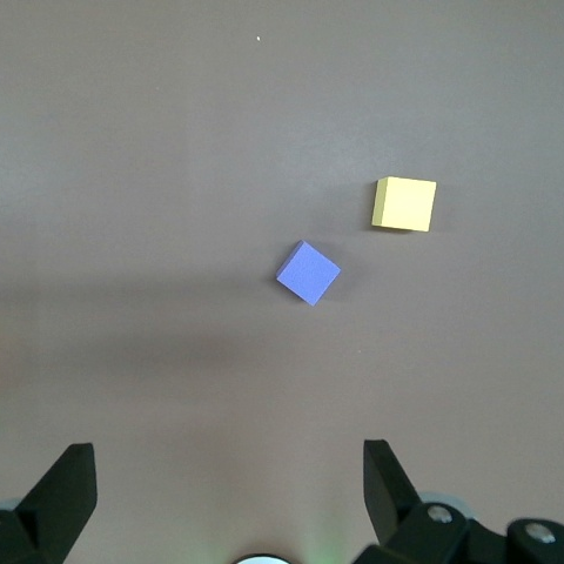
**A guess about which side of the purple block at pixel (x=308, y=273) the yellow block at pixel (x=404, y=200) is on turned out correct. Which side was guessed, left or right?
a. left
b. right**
b

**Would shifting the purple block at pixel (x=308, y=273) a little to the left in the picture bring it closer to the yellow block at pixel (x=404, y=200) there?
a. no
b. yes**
a

